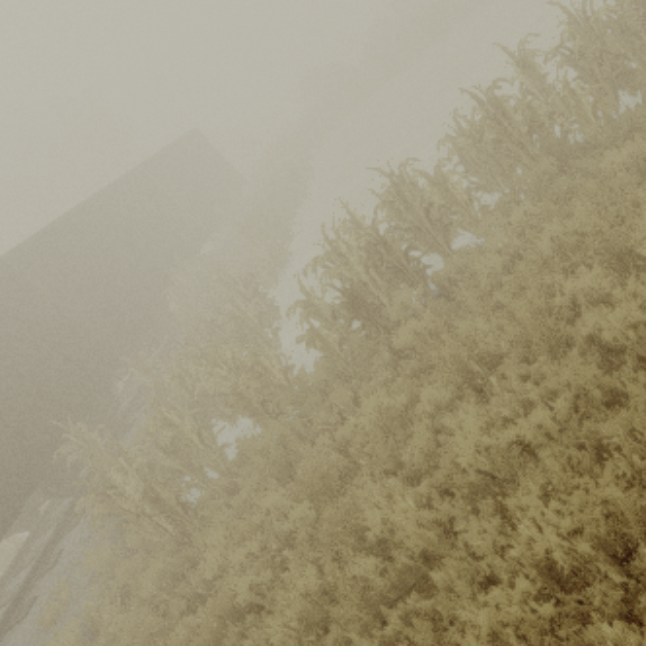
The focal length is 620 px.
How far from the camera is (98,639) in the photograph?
28.3 ft

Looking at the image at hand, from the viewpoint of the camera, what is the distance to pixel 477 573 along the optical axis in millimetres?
4767

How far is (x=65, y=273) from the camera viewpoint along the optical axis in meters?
16.7

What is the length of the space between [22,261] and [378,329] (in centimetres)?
1105

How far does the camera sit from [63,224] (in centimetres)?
1800

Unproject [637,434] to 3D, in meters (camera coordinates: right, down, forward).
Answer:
(2.26, 0.80, 4.32)

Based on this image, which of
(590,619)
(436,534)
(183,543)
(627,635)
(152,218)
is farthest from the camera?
(152,218)

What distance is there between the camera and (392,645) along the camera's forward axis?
5072mm

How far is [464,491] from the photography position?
5.48 metres

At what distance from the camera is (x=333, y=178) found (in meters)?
27.7

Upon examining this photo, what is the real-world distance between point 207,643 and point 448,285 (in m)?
5.50

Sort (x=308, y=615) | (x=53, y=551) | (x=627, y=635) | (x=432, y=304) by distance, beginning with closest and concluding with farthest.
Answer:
(x=627, y=635), (x=308, y=615), (x=432, y=304), (x=53, y=551)

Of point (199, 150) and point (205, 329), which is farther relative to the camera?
point (199, 150)

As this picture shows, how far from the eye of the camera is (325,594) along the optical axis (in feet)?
20.6

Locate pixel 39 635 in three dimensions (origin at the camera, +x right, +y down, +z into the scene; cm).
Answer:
(-436, 485, 1005)

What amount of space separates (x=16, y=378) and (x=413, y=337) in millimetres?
9192

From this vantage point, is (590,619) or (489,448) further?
(489,448)

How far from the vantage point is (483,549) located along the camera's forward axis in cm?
457

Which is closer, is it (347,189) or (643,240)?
(643,240)
